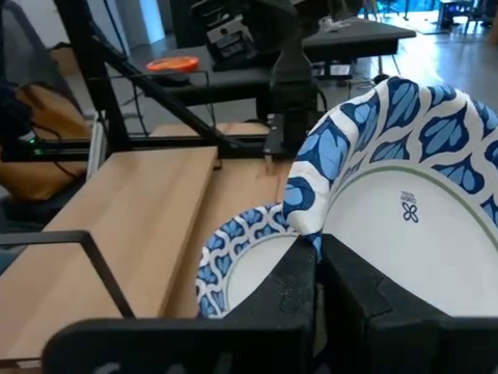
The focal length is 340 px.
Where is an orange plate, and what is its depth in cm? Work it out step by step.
Pixel: (184, 63)
Edge pixels: (147, 64), (197, 64)
Size in the image = 197 - 147 = 50 px
True size ≈ 16.0 cm
Depth = focal length * true size / size in the image = 340 * 16.0 / 50 = 108.8 cm
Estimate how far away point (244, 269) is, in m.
0.375
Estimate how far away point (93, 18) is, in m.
0.571
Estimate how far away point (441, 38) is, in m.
5.026
